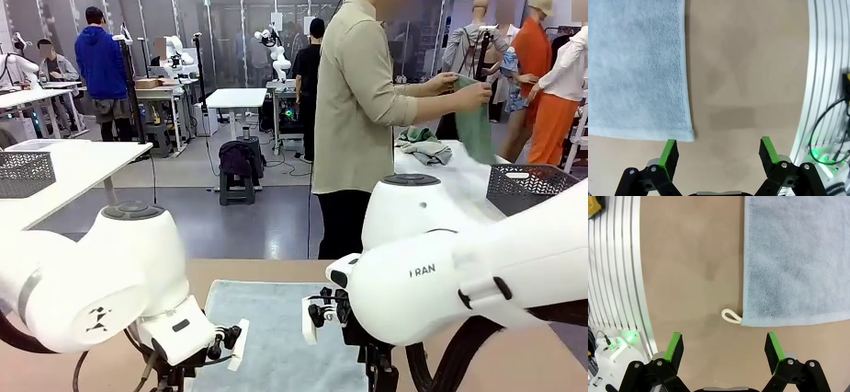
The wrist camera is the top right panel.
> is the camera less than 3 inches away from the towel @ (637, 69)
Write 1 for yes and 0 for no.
0
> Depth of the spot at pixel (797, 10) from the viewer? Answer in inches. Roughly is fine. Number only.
5
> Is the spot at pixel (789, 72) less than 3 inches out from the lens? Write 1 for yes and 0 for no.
0
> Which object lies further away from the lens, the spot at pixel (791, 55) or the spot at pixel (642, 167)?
spot at pixel (642, 167)
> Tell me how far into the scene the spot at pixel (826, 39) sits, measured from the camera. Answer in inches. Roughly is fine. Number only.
10
